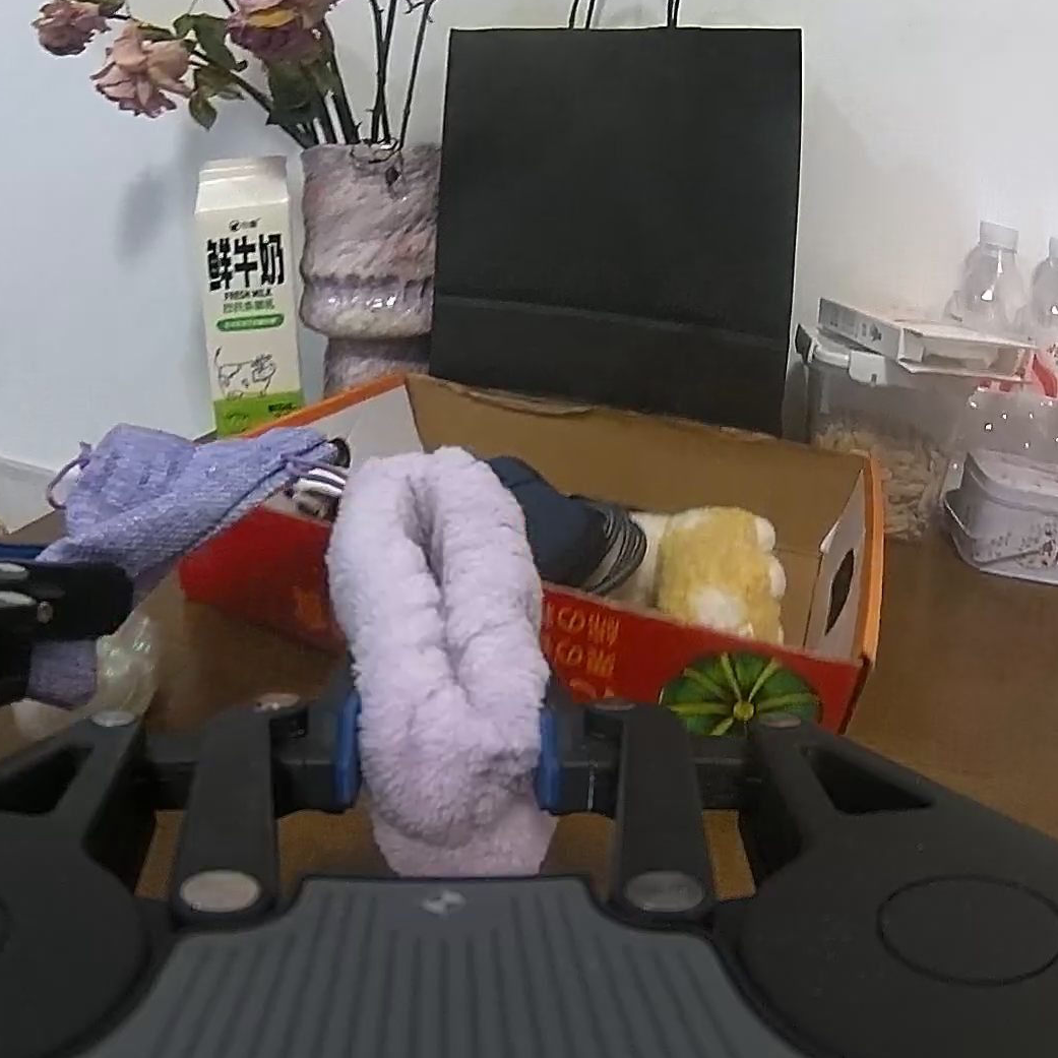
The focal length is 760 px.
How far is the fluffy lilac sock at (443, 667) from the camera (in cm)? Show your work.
Physical size ≈ 3.0 cm
Edges: (354, 681), (541, 653)
Apparent size = √((541 - 354)² + (681 - 653)²) = 189 px
Depth = focal length × physical size / apparent size = 760 × 3.0 / 189 = 12.1 cm
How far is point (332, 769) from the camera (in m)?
0.093
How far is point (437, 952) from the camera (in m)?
0.049
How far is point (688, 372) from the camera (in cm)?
47.2
